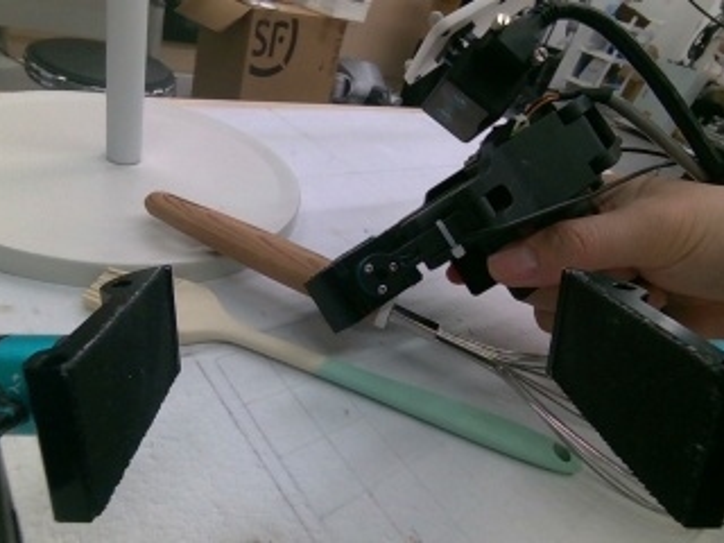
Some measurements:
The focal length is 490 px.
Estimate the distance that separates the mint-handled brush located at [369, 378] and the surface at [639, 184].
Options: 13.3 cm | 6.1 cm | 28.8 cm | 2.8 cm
13.3 cm
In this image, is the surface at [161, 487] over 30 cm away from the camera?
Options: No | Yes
No
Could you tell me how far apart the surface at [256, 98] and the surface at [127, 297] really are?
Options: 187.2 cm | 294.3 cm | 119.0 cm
187.2 cm
